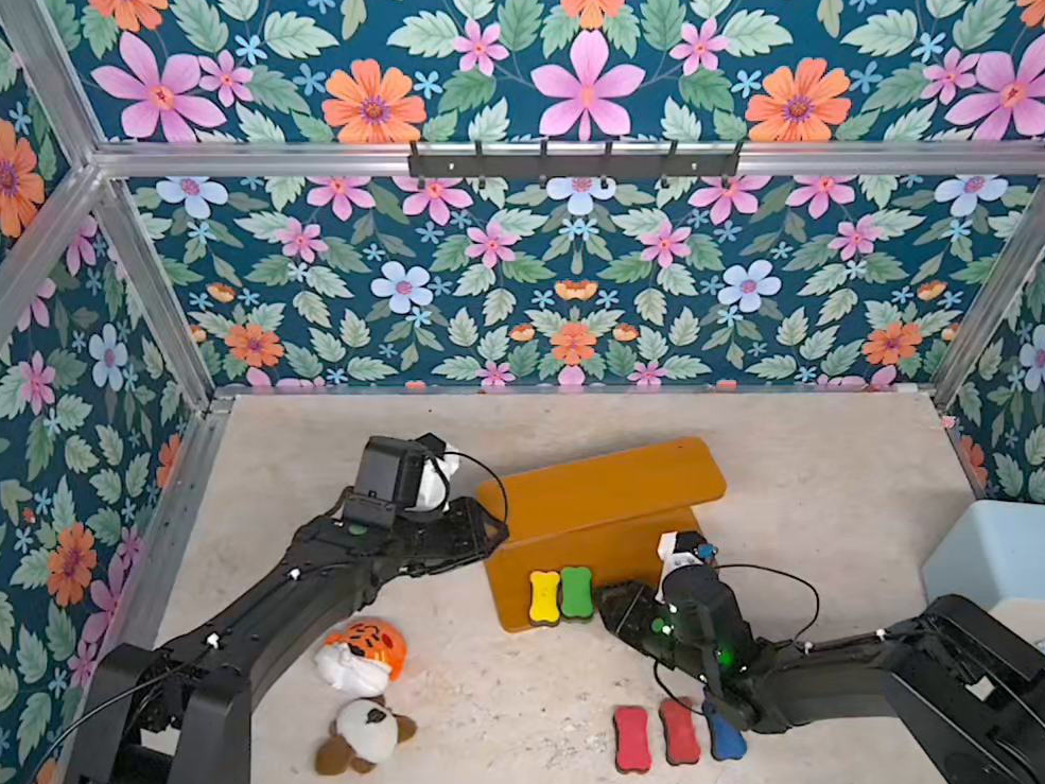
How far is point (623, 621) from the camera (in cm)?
83.8
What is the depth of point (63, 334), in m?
0.938
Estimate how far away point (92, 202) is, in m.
0.941
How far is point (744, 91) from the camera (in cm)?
90.9
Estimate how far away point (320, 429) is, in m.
1.201
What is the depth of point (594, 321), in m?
1.175
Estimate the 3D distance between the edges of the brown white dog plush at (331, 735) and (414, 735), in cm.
9.1
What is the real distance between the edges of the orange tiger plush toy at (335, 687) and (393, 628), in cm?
9.0
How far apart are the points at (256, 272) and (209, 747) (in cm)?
80.6
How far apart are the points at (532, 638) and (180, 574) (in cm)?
47.5
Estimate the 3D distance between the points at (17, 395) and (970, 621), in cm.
94.7
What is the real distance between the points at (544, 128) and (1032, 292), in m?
0.700
